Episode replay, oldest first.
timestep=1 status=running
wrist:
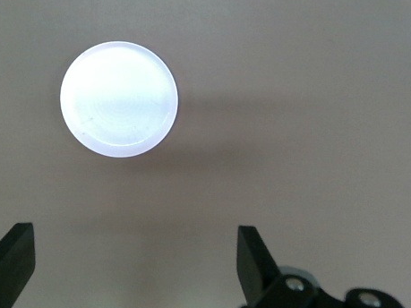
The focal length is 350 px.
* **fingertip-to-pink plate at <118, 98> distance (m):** 0.40
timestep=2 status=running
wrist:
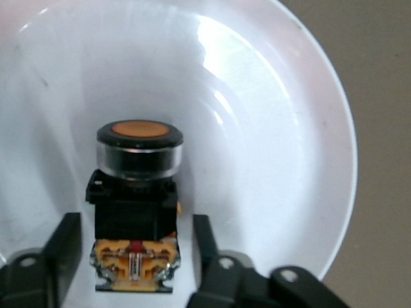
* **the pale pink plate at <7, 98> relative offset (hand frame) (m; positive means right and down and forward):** [-0.05, -0.07, -0.01]
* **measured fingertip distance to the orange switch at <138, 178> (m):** 0.05
